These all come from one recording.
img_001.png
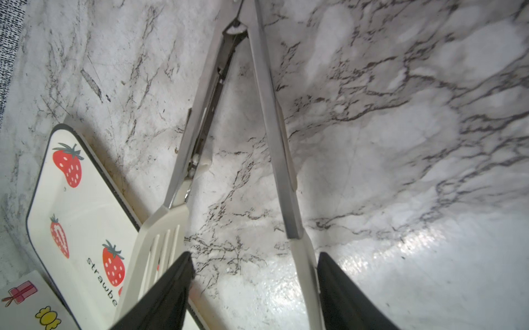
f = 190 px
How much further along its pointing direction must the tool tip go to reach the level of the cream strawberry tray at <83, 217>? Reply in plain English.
Around 0.136 m forward.
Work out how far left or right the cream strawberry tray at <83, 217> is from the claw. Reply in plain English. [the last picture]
Should be 0.239 m to the left.
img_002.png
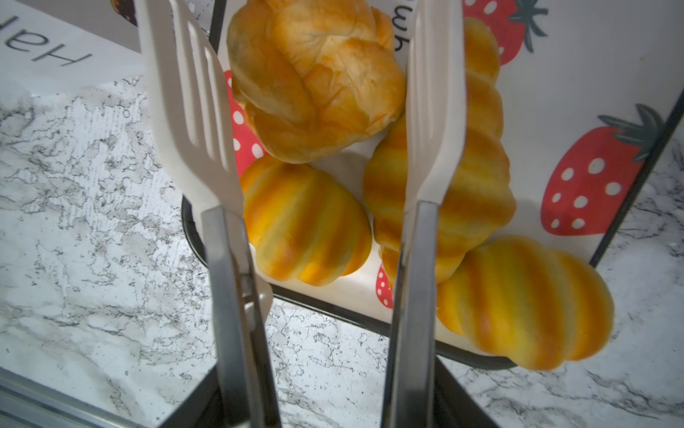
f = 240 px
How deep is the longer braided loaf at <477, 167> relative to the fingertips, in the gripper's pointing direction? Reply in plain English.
0.046 m.
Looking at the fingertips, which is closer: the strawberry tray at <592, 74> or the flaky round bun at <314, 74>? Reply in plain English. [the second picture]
The closer one is the flaky round bun.
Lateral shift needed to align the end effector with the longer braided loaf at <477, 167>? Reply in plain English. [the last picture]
Something like 0.070 m to the right.
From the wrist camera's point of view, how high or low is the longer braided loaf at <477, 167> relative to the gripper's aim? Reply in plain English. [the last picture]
Around 0.052 m up, I think.
